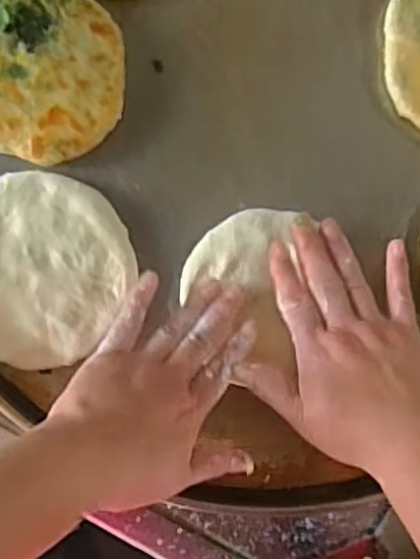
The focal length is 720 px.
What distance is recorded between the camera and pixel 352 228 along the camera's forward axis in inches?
20.67

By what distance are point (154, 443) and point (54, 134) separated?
21.6cm

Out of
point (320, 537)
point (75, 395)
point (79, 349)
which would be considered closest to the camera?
point (75, 395)

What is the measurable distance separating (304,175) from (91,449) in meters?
0.25

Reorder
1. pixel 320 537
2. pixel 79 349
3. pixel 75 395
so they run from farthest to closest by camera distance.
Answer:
pixel 320 537, pixel 79 349, pixel 75 395

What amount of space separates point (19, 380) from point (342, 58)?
322mm

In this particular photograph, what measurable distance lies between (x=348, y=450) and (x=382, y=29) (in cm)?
29.5

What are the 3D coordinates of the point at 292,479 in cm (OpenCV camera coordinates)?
(6.0, 14.5, 50.7)

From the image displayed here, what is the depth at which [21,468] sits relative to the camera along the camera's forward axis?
381 millimetres

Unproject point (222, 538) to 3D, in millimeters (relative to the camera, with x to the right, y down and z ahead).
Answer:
(10, 202, 539)

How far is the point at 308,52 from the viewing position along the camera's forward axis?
539 millimetres

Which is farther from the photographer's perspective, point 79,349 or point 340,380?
point 79,349

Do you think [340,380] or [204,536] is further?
[204,536]

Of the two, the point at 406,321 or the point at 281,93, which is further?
the point at 281,93

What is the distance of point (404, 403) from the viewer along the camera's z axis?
434mm

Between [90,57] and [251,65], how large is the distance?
0.11m

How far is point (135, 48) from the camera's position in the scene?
0.53 m

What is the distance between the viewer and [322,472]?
1.679ft

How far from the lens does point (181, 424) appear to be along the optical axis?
1.470 feet

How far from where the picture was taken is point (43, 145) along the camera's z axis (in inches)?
19.59

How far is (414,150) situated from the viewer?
0.53m

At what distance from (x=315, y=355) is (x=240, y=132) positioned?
173mm

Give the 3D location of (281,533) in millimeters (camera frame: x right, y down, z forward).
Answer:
(57, 200, 545)
